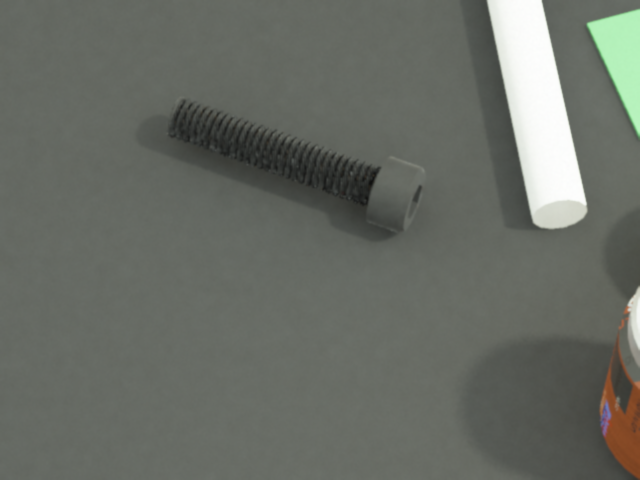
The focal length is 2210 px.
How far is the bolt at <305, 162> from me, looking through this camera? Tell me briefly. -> It's 98.9 cm away.
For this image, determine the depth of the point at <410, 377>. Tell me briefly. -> Approximately 95.9 cm.
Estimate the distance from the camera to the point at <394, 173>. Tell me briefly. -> About 97.6 cm.
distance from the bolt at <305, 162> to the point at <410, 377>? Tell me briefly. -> I get 10.9 cm.
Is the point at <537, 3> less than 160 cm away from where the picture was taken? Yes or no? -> yes
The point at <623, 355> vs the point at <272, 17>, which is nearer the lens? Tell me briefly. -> The point at <623, 355> is nearer the lens.
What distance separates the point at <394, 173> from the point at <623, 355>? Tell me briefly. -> Just about 15.0 cm.
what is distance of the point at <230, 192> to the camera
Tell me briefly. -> 100.7 cm, roughly.
